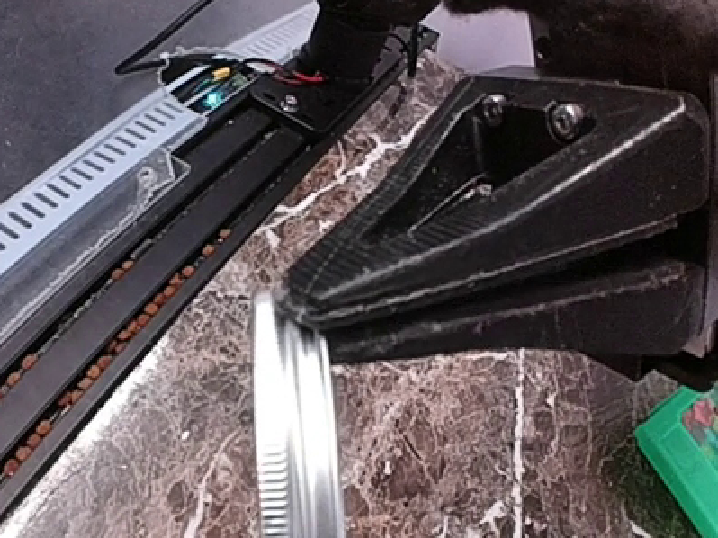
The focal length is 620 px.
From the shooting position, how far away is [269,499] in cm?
8.6

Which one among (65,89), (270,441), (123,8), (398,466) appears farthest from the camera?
(123,8)

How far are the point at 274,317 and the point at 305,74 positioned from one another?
1.407 ft

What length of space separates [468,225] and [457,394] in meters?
0.27

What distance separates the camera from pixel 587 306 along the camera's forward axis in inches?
4.24

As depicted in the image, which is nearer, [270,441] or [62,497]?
[270,441]

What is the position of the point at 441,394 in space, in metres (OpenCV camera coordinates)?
(0.049, 0.073, 0.352)

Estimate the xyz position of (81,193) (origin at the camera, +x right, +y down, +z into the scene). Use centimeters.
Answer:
(-16.6, -4.6, 34.3)

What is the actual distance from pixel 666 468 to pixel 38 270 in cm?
39.3

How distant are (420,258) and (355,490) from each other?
22.4 cm

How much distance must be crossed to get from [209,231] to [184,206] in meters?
0.03

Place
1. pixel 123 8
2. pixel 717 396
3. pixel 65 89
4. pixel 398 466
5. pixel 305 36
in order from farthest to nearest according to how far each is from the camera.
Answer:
pixel 305 36 → pixel 123 8 → pixel 717 396 → pixel 65 89 → pixel 398 466

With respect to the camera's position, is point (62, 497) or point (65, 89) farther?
point (65, 89)

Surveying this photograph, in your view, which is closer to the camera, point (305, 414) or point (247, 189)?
point (305, 414)

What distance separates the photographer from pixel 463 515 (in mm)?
306

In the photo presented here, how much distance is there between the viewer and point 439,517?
11.85 inches

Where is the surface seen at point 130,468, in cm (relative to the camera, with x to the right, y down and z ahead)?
(-10.3, 9.1, 25.7)

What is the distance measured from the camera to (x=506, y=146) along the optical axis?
13.2cm

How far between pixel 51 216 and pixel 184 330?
0.11 m

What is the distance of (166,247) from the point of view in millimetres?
346

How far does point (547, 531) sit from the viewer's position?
0.32 metres

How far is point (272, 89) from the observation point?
1.544 ft

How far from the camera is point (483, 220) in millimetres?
100
